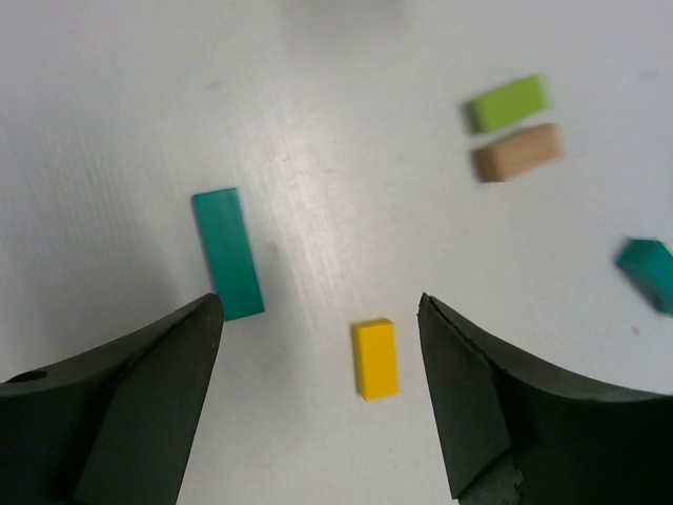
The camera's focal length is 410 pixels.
(1) Report the point-to-point distance between the surface at (465, 89) and the surface at (172, 410). In metres, please. Number only.
Solution: 0.265
(2) Ranking the surface at (449, 85) and the surface at (172, 410) by distance from the camera, which comes out farther?
Solution: surface at (449, 85)
(3) Range to the surface at (533, 312), in metres? Number only.
Solution: 0.311
(4) Determine whether the surface at (645, 20) is positioned at a distance of less than 0.6 metres from the camera.
Solution: Yes
(5) what is distance between the surface at (533, 312) and the surface at (348, 218)
In metres, please. Number only.
Solution: 0.164
(6) What's the depth of the surface at (465, 89) in this frame, in metres? Number only.
Solution: 0.279
(7) Find the distance between the surface at (299, 484) and the camera. In metres, please. Number only.
Solution: 0.273
(8) How much distance separates the camera from the surface at (348, 218), in metres? Number only.
Solution: 0.265
